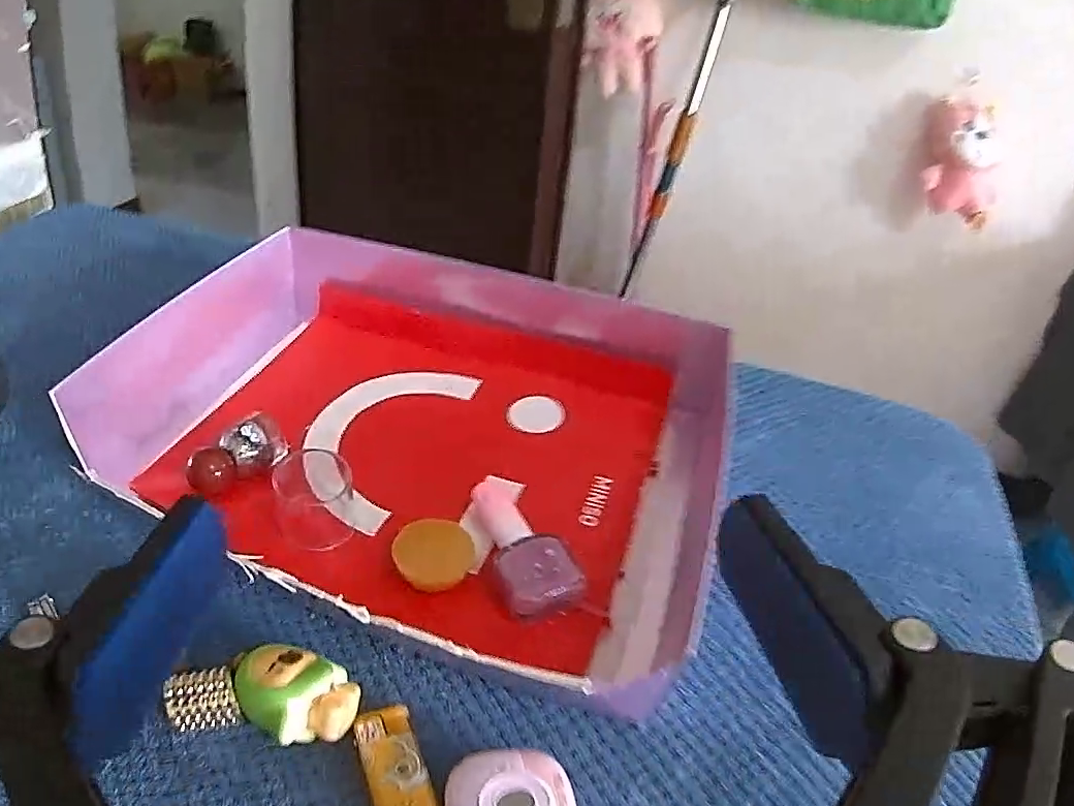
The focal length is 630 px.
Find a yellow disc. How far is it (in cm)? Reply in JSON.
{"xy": [434, 553], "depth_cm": 27.9}
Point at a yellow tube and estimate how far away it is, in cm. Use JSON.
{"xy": [408, 796], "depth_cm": 18.6}
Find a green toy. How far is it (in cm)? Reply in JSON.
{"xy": [289, 692], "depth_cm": 19.8}
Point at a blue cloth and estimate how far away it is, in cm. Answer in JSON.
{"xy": [831, 434], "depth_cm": 38.0}
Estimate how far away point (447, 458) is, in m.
0.355
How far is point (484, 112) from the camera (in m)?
1.006
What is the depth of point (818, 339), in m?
1.273
